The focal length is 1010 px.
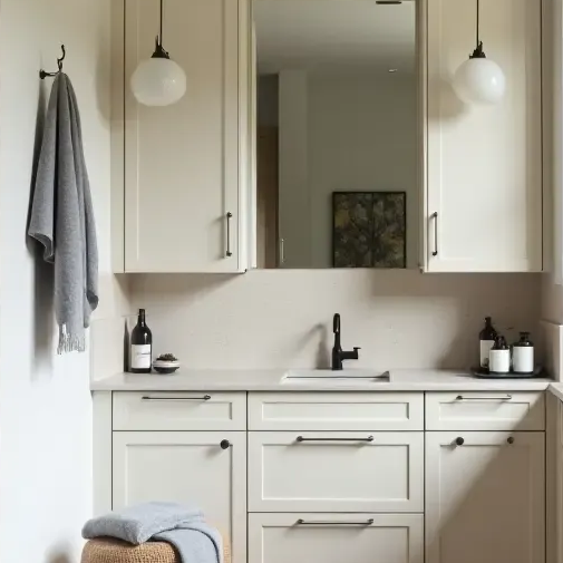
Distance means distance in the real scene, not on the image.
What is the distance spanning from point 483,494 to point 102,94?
6.37ft

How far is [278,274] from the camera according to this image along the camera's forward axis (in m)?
3.95

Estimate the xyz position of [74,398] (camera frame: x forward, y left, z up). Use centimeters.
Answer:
(331, 67, -38)

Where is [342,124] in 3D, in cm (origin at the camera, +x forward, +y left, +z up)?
(387, -24, 60)

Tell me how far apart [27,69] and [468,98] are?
1476mm

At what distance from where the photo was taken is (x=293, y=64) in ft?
12.7

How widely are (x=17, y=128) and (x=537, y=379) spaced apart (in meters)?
1.94

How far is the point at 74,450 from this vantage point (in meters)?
3.32

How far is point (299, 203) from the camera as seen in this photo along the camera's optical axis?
3.91 m

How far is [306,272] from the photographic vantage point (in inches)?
155

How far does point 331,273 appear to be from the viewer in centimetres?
393

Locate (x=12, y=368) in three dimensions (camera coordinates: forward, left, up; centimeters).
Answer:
(274, 71, -23)

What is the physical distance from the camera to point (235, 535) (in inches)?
137

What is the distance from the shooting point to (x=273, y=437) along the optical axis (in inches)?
137

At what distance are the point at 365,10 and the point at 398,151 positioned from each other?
1.83 feet

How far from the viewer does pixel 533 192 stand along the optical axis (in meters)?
3.58

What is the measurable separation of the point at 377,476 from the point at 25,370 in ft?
4.20

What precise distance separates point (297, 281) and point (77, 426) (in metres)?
1.05
